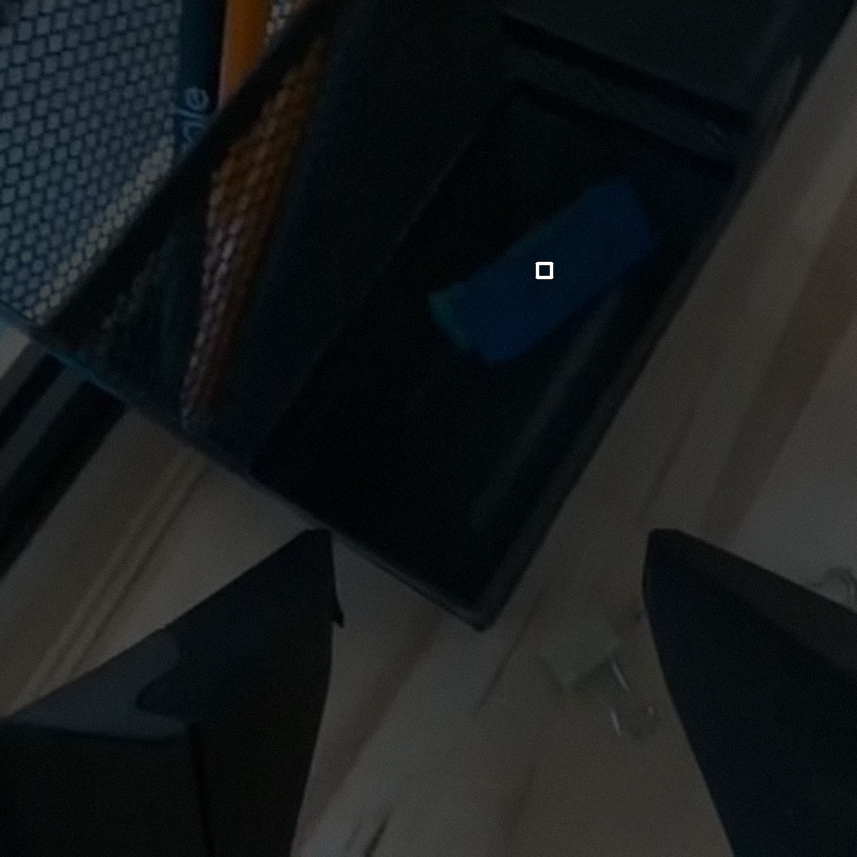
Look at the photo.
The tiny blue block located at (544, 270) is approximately 2cm in width.
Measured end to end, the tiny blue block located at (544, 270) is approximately 6cm.
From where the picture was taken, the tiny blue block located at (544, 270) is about 18cm away.
